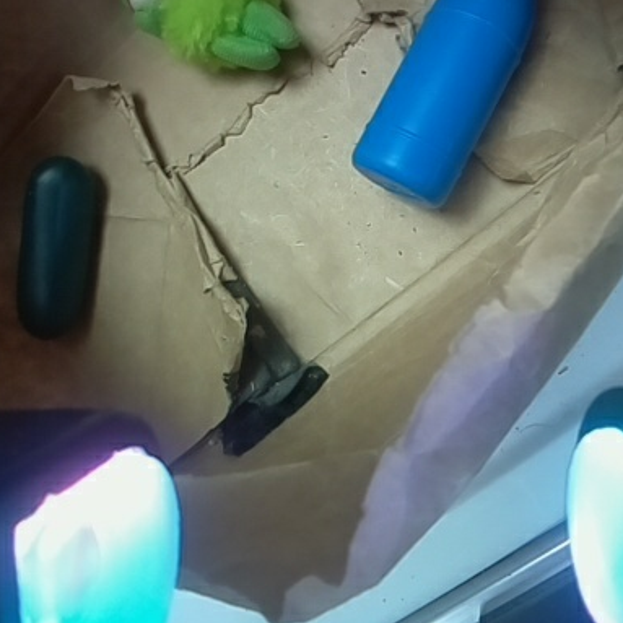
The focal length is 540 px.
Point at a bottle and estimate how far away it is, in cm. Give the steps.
Pixel: (459, 62)
Edges: (426, 14), (519, 64)
Apparent size = √((519 − 426)² + (64 − 14)²) = 106 px
Actual size ≈ 3.2 cm
Distance from the camera = focal length × actual size / apparent size = 540 × 3.2 / 106 = 16.3 cm
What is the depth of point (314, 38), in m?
0.203
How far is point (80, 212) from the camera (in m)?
0.212
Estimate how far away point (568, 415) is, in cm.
18.2
